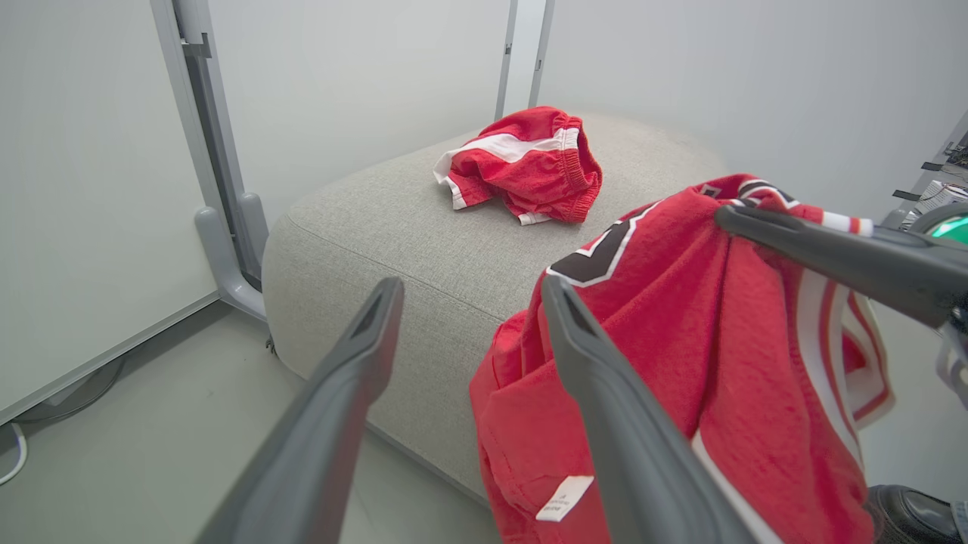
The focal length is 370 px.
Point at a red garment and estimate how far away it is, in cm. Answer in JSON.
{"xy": [525, 163], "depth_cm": 37.5}
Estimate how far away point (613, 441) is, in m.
0.060
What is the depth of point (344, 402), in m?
0.068
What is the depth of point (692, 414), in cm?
15.2
